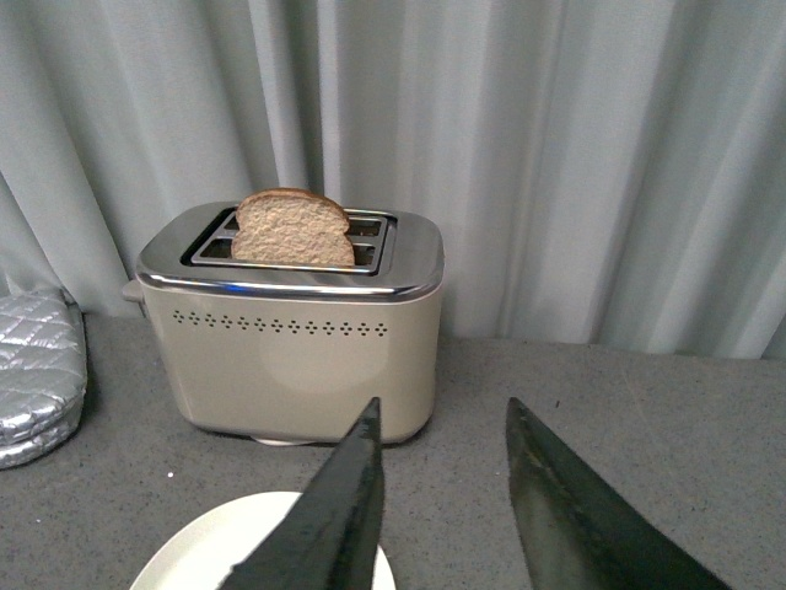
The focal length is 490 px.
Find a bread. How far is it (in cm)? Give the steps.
Position in the image: (290, 226)
Endpoints: (238, 224), (347, 228)
Apparent span = sqrt((347 - 238)^2 + (228 - 224)^2) = 109 px
True span ≈ 9.1 cm
Distance from the camera = focal length * true span / apparent span = 490 * 9.1 / 109 = 40.9 cm
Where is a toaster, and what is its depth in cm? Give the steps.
Position in the image: (276, 350)
Endpoints: (147, 317), (437, 331)
Apparent span = sqrt((437 - 147)^2 + (331 - 317)^2) = 290 px
True span ≈ 23.8 cm
Distance from the camera = focal length * true span / apparent span = 490 * 23.8 / 290 = 40.2 cm
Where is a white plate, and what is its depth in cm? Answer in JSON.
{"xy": [198, 558], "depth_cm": 36.6}
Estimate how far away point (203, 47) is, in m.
0.466
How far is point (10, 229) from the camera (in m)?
0.571
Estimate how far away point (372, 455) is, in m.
0.081
